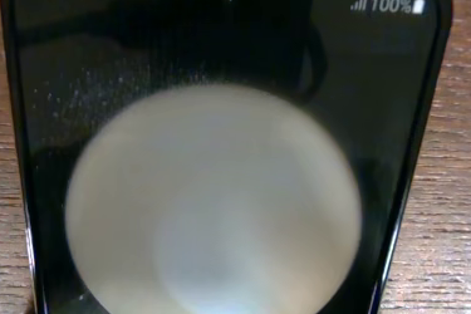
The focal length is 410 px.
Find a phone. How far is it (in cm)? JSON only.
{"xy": [330, 42], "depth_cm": 6.7}
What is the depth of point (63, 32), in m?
0.068
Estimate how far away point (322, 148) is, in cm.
7.3
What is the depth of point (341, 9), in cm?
6.5
